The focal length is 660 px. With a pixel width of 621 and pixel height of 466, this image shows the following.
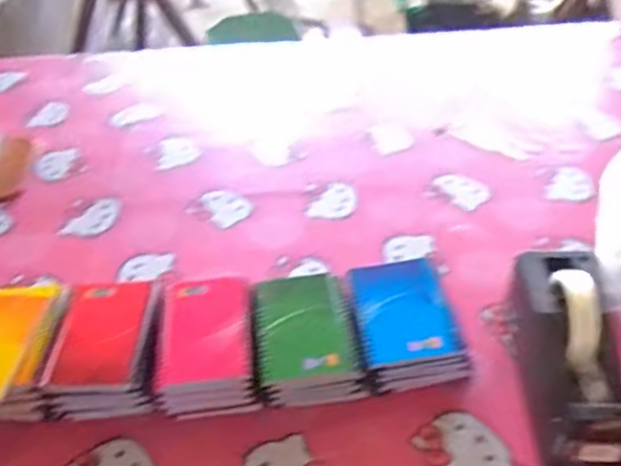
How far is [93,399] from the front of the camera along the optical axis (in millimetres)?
643

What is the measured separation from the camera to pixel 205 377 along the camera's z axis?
2.089ft

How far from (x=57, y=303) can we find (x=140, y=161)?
1.020 feet

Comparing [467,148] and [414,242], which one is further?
[467,148]

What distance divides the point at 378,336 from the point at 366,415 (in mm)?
77

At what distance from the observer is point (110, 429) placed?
0.64 metres

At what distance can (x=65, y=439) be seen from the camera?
0.63m

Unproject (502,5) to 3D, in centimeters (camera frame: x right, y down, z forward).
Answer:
(73.5, -87.2, 252.1)

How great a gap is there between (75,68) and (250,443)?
2.909 feet

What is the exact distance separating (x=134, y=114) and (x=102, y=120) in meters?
0.05

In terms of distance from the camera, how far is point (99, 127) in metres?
1.06

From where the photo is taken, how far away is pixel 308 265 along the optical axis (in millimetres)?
785

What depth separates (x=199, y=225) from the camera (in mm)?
870

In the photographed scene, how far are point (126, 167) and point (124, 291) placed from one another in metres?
0.30

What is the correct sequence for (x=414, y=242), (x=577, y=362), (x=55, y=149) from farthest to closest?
(x=55, y=149)
(x=414, y=242)
(x=577, y=362)

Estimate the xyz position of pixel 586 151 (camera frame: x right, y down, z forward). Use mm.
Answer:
(393, -116, 936)

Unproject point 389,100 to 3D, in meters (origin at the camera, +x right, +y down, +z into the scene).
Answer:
(0.134, -0.223, 1.113)

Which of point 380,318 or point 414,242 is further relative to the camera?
point 414,242

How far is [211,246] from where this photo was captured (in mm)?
847

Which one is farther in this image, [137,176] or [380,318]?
[137,176]

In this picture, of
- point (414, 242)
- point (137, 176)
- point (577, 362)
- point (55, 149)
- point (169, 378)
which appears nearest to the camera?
point (577, 362)

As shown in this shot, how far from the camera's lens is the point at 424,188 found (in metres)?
0.89

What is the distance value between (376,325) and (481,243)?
0.782ft
